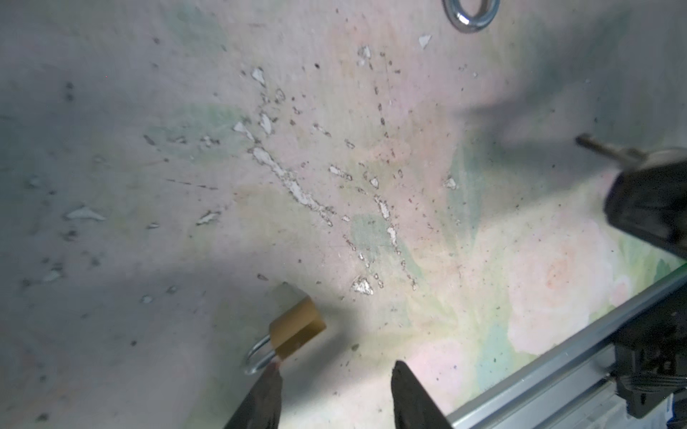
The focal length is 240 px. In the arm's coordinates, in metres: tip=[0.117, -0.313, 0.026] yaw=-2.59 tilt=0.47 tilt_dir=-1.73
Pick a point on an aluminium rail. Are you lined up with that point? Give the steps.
Aluminium rail: at (557, 370)
Spot straight below the gripper: (319, 347)
Error right in the picture ≈ 0.172 m
Error up in the picture ≈ -0.046 m
Picture right, in the arm's axes = (cos(yaw), sin(yaw)) = (cos(-2.59), sin(-2.59)) = (-0.852, -0.524)
Picture up, in the arm's axes = (-sin(yaw), cos(yaw)) = (0.524, -0.852)
Move = error right × picture right + error up × picture up = 0.172 × (-0.852, -0.524) + (-0.046) × (0.524, -0.852) = (-0.171, -0.051) m
Target = tip + move = (0.117, -0.313) + (-0.171, -0.051) = (-0.054, -0.364) m
Distance to move = √((-0.171)² + (-0.051)²) = 0.178 m
Lined up (within 0.02 m)? 0.178 ≥ 0.02, so no
